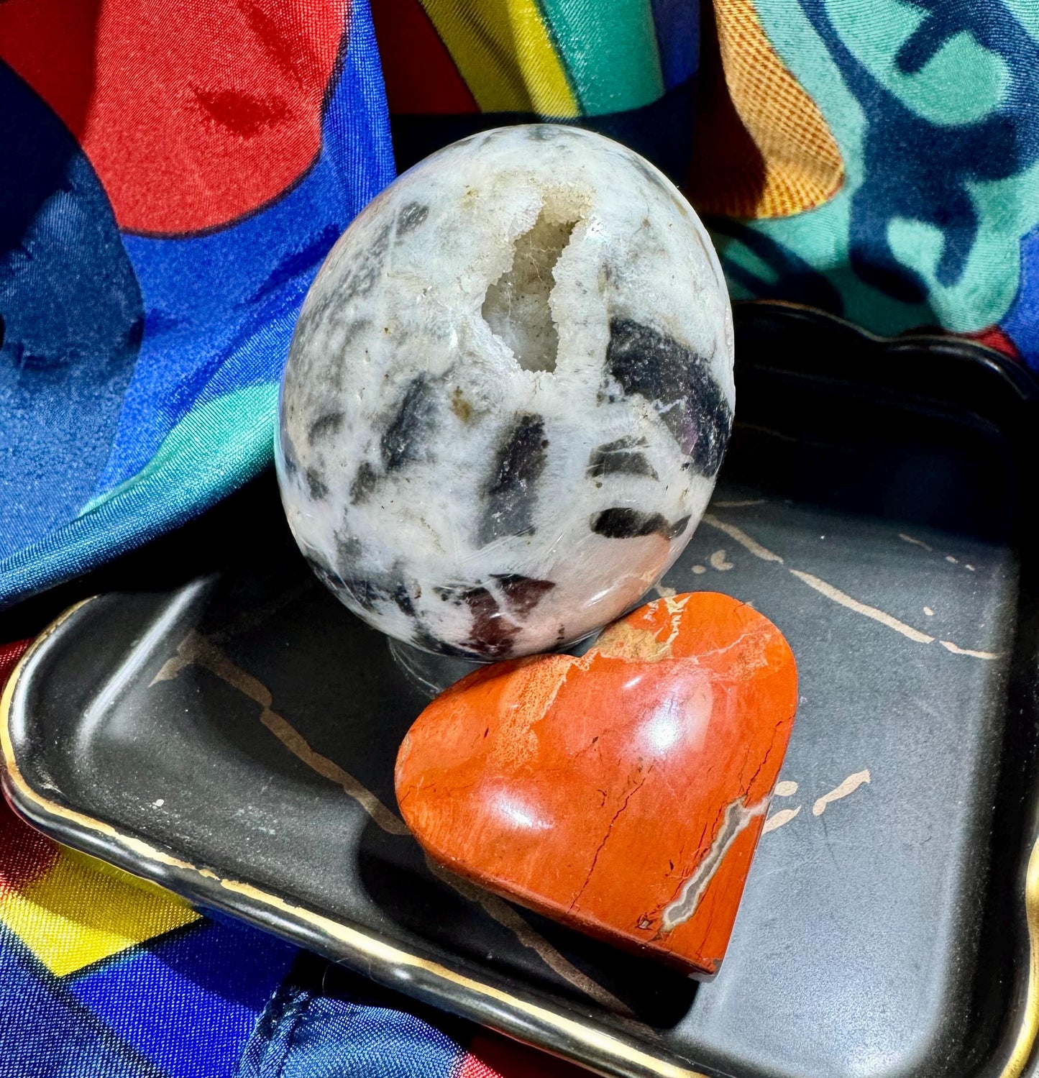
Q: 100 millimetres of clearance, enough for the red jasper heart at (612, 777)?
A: Yes
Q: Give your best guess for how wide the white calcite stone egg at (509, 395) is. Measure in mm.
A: About 51 millimetres
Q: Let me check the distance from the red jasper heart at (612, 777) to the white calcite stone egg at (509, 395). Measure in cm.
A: About 4.7 centimetres
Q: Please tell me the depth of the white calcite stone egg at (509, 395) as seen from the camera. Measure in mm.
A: About 186 millimetres
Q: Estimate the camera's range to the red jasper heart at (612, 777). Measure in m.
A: About 0.197 metres
